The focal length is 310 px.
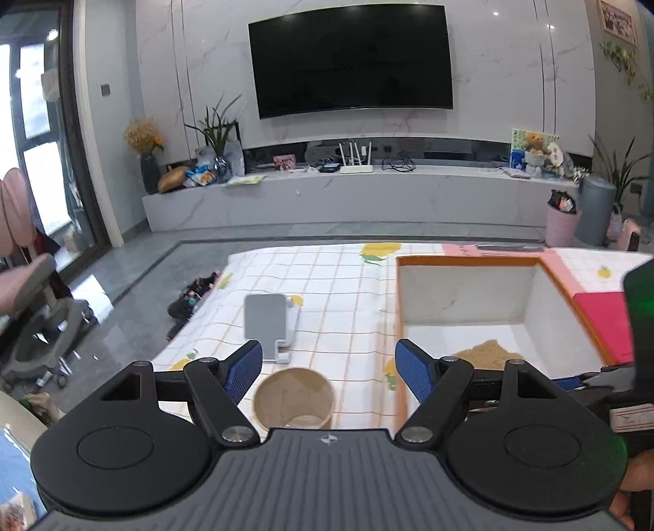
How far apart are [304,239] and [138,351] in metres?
1.044

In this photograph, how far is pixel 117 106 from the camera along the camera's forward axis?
5.427 feet

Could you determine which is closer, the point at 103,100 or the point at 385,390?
the point at 385,390

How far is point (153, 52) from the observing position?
1.567 meters

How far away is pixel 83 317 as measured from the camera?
1.125 metres

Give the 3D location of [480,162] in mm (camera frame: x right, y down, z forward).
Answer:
(997, -719, 1713)

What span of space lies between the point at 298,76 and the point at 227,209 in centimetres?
96.6

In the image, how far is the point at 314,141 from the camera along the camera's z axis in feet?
6.044

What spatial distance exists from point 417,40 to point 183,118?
1.662m

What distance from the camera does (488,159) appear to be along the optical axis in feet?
5.547

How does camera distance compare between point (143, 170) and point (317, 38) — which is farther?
point (143, 170)

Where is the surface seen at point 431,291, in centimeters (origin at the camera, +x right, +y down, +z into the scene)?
(14.1, 2.5, 39.5)

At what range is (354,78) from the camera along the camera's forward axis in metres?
1.499

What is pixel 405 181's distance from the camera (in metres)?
1.629

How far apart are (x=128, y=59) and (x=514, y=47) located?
2.787 metres

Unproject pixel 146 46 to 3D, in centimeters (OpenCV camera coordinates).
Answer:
(-139.2, -174.6, 153.9)

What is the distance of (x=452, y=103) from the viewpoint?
147.3 cm

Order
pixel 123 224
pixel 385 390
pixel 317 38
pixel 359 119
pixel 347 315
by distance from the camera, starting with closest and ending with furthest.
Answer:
pixel 385 390
pixel 347 315
pixel 317 38
pixel 359 119
pixel 123 224

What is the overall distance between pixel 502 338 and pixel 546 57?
205.1 cm

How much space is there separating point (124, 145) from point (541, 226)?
302.0 cm

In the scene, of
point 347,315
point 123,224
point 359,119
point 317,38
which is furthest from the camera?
point 123,224

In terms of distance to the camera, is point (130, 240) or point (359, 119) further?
point (130, 240)

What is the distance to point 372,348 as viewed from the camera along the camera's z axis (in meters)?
0.404
